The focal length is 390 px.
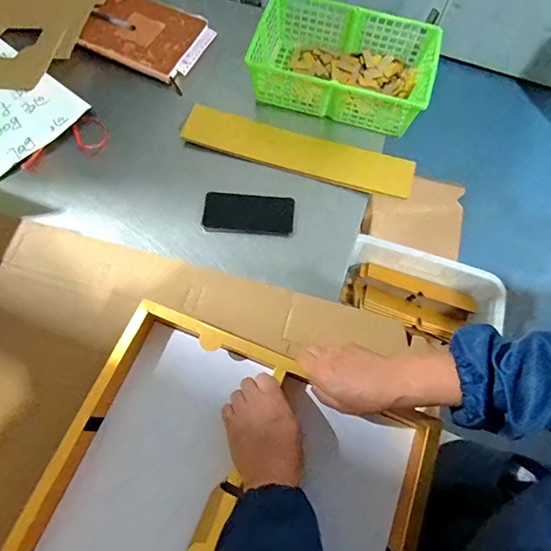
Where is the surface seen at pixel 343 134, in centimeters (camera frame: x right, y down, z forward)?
(13.6, -28.3, 78.8)

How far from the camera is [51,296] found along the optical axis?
57.8 cm

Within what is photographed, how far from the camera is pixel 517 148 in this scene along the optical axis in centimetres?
160.3

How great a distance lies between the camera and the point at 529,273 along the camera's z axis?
154.6 cm

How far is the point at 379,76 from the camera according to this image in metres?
0.780

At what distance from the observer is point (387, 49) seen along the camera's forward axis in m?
0.794

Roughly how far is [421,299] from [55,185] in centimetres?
106.5

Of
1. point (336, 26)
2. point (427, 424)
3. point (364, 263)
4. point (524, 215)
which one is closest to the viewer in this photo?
point (427, 424)

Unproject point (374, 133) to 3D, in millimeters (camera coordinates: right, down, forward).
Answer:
(194, -277, 766)

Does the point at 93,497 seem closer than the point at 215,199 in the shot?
Yes

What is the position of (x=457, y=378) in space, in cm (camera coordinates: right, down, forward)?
(17.5, 9.9, 37.9)

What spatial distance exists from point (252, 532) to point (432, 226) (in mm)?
1361

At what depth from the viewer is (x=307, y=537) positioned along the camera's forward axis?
35.0cm

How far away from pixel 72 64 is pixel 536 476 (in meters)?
1.018

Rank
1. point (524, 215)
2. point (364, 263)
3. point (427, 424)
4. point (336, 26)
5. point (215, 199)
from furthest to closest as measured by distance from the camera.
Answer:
1. point (524, 215)
2. point (364, 263)
3. point (336, 26)
4. point (215, 199)
5. point (427, 424)

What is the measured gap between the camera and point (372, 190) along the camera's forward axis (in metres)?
0.720

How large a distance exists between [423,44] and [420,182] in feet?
2.335

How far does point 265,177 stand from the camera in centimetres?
72.6

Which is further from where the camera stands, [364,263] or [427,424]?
[364,263]

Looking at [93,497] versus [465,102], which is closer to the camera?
[93,497]

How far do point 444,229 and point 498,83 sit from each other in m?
0.682

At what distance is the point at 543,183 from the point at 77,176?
1.641 meters

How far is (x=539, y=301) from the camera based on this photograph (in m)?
1.478
